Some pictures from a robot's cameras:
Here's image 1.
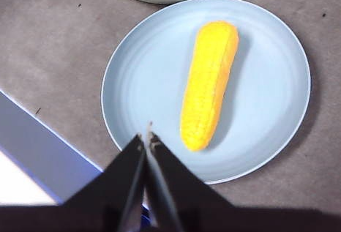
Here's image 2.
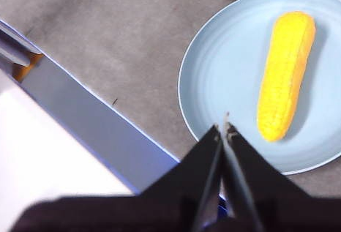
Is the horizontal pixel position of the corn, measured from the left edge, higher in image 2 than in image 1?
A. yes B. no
A
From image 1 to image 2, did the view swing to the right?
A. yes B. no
B
